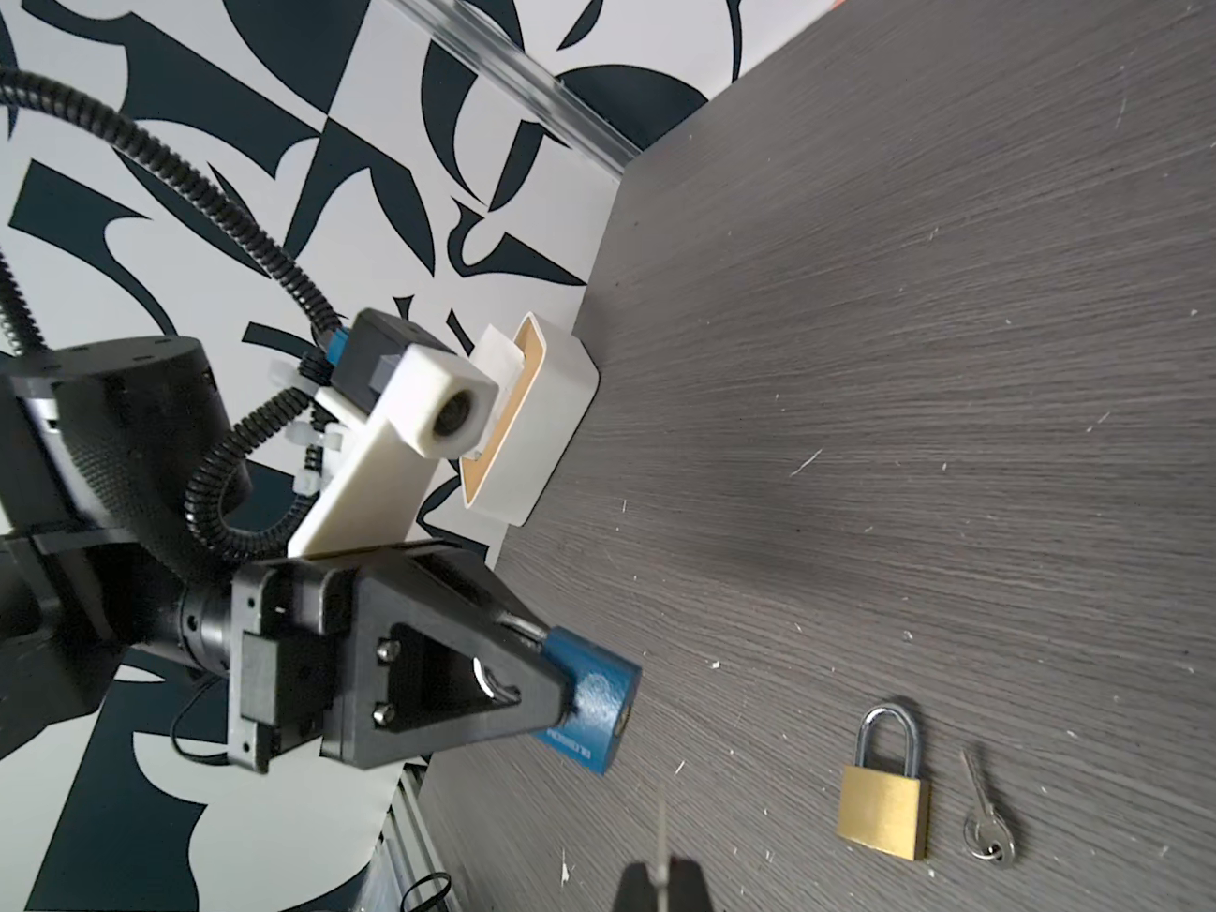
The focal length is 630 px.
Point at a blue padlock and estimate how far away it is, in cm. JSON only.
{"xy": [590, 706], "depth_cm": 21.1}
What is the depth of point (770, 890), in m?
0.28
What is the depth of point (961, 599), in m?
0.25
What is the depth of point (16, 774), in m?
0.56
